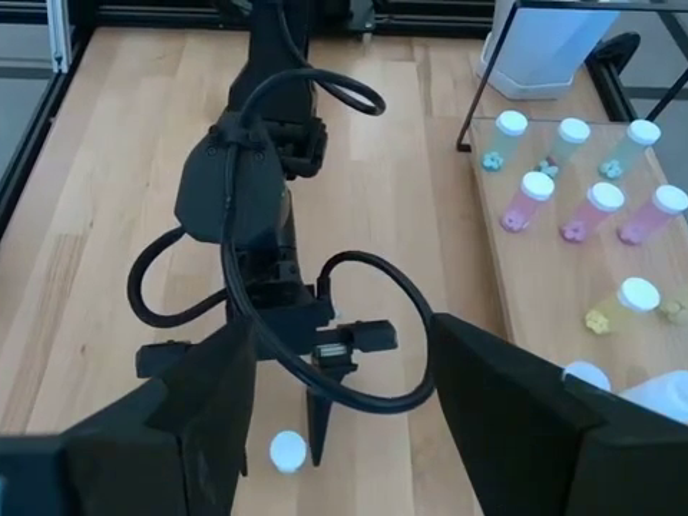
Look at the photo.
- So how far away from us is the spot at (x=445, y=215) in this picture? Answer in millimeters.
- 529 millimetres.
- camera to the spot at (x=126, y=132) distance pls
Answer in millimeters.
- 556 millimetres.
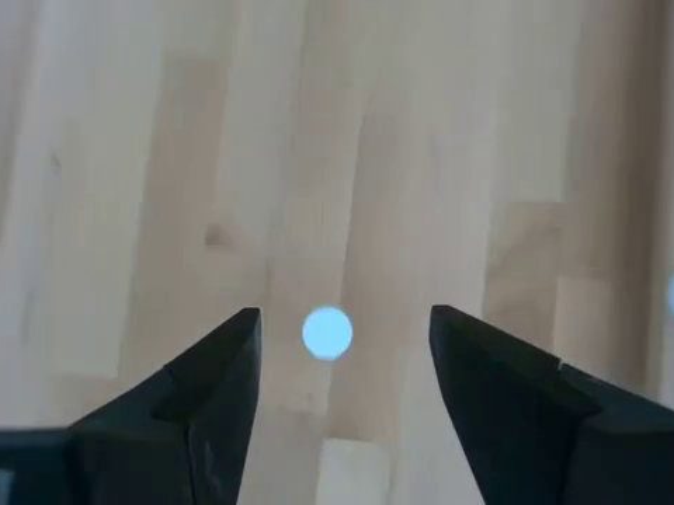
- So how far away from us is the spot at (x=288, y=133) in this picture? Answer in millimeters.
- 304 millimetres.
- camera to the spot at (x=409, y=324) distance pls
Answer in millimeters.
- 300 millimetres.
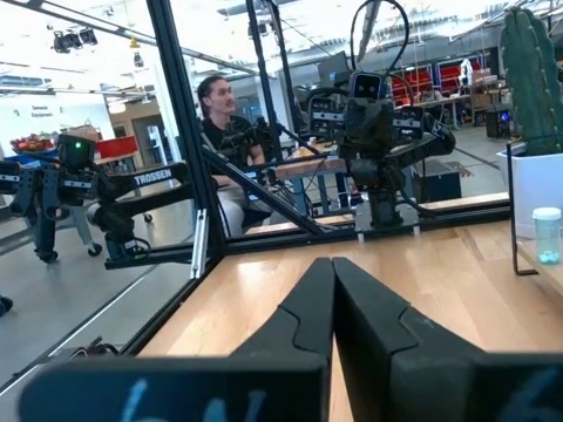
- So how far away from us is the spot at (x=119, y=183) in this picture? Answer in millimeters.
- 895 millimetres.
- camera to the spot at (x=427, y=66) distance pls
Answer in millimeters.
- 4504 millimetres.
